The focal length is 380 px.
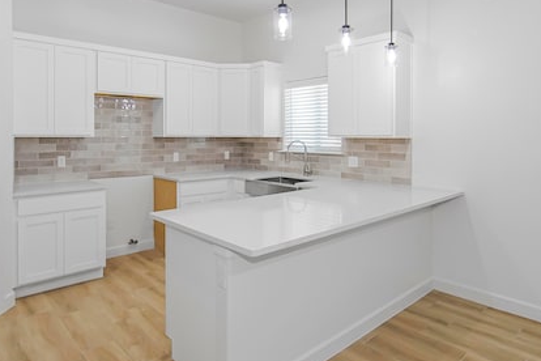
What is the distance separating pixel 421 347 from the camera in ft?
8.58

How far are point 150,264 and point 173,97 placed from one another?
1912 millimetres

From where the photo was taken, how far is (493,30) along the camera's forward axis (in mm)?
2981

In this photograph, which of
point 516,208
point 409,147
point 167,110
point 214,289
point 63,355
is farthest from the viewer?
point 167,110

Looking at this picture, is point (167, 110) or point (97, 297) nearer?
point (97, 297)

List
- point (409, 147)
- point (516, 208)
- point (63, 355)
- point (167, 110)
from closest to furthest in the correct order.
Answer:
point (63, 355)
point (516, 208)
point (409, 147)
point (167, 110)

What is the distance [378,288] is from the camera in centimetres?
289

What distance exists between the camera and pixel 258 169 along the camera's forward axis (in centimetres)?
534

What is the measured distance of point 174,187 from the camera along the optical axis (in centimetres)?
431

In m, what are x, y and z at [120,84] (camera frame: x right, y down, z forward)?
(-1.58, -1.03, 4.04)

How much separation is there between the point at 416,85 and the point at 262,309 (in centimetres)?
253

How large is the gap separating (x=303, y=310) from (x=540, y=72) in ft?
8.03

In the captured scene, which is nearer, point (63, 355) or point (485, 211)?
point (63, 355)

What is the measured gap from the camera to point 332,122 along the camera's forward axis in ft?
12.5

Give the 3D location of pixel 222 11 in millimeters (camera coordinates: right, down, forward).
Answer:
(-626, -2236, 4925)

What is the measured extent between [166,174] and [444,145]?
3221 millimetres

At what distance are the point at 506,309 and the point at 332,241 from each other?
5.75ft

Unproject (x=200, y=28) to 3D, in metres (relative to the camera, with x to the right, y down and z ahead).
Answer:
(-0.94, -2.06, 5.05)

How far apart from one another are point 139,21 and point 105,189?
2.10 m

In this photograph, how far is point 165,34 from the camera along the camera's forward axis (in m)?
4.73

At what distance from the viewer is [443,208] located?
3441 mm

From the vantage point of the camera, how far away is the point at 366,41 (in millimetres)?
3425
